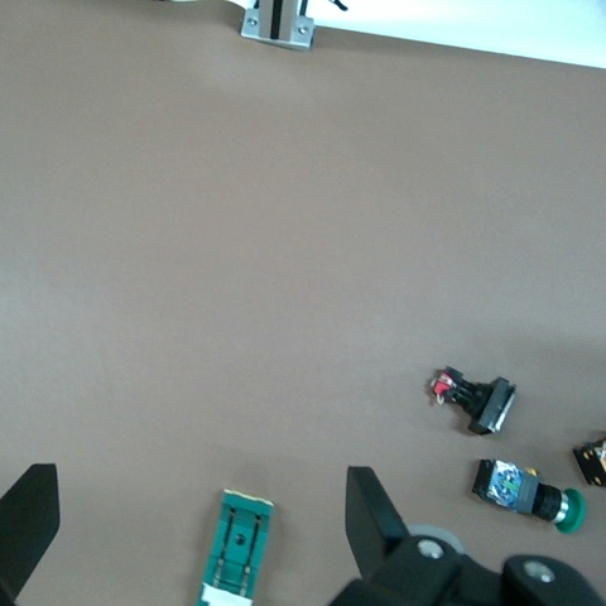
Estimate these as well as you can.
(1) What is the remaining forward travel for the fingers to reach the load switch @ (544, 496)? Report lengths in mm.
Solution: Approximately 238 millimeters.
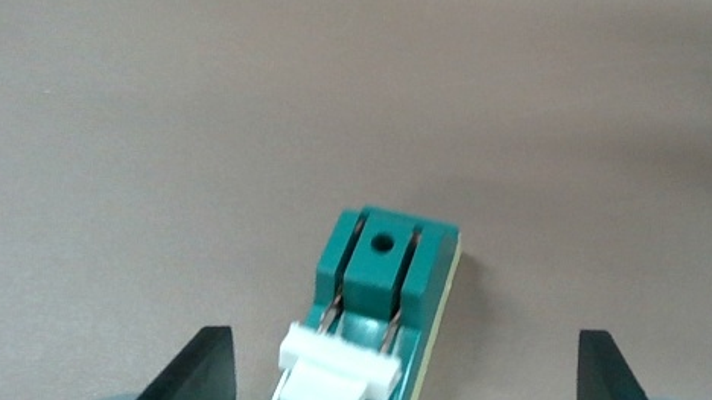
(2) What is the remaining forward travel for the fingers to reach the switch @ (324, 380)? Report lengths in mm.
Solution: Approximately 17 millimeters.
